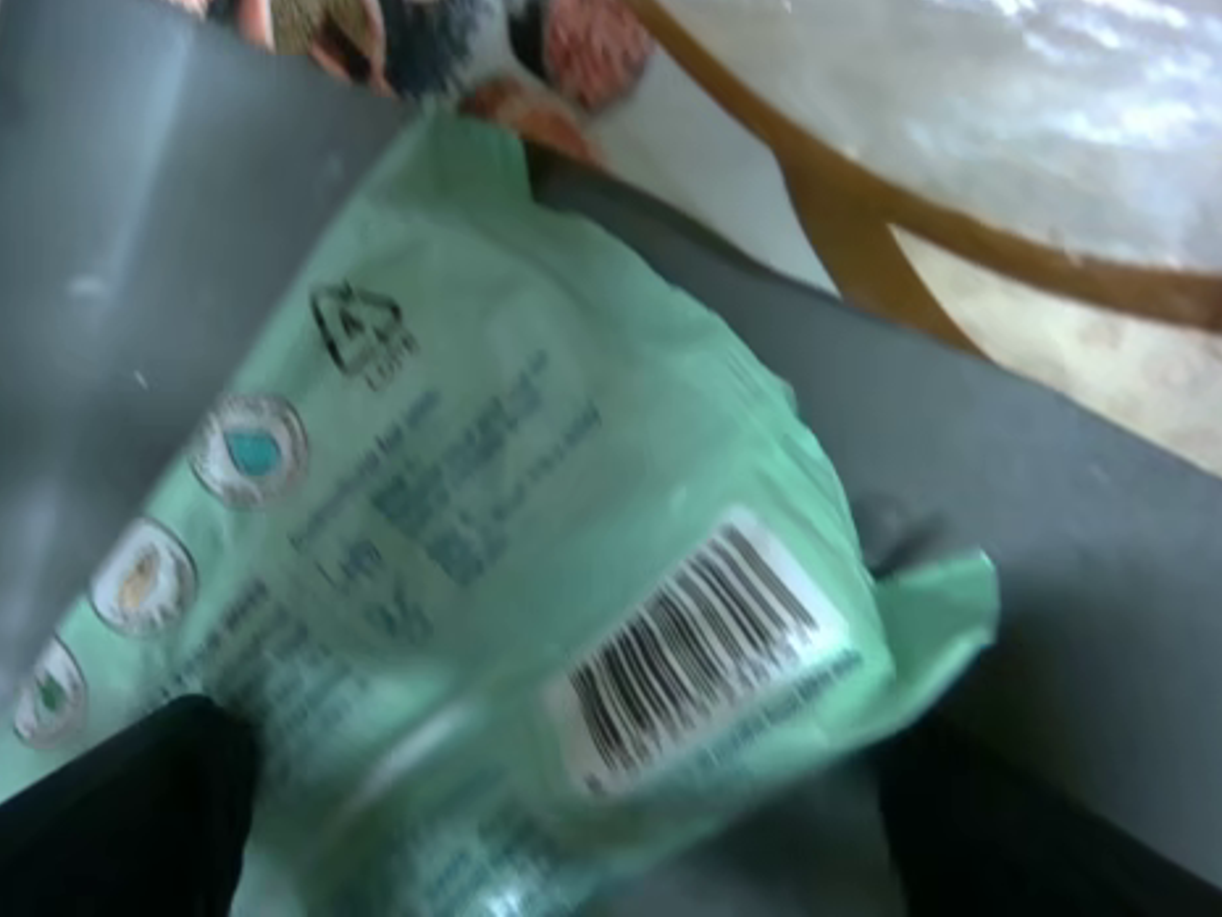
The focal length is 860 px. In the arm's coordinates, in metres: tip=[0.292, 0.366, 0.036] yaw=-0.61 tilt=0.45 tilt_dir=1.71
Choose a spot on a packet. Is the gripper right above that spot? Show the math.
Packet: at (487, 560)
Where the gripper would land: (554, 748)
Gap right in the image ≈ -0.003 m
Gap up in the image ≈ 0.024 m
Image right, in the arm's axes = (cos(yaw), sin(yaw)) = (cos(-0.61), sin(-0.61)) = (0.820, -0.573)
Image up, in the arm's axes = (-sin(yaw), cos(yaw)) = (0.573, 0.820)
Move = gap right · image right + gap up · image up = -0.003 · (0.820, -0.573) + 0.024 · (0.573, 0.820) = (0.011, 0.021) m
Target = tip + move = (0.292, 0.366) + (0.011, 0.021) = (0.303, 0.387) m
Length of the move = √(0.011² + 0.021²) = 0.024 m
Lined up (within 0.02 m)? 0.024 ≥ 0.02, so no
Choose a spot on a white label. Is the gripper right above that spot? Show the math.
White label: at (737, 624)
Where the gripper would land: (554, 748)
Gap right in the image ≈ 0.021 m
Gap up in the image ≈ 0.021 m
Image right, in the arm's axes = (cos(yaw), sin(yaw)) = (cos(-0.61), sin(-0.61)) = (0.820, -0.573)
Image up, in the arm's axes = (-sin(yaw), cos(yaw)) = (0.573, 0.820)
Move = gap right · image right + gap up · image up = 0.021 · (0.820, -0.573) + 0.021 · (0.573, 0.820) = (0.029, 0.005) m
Target = tip + move = (0.292, 0.366) + (0.029, 0.005) = (0.321, 0.371) m
Length of the move = √(0.029² + 0.005²) = 0.029 m
Lined up (within 0.02 m)? 0.029 ≥ 0.02, so no
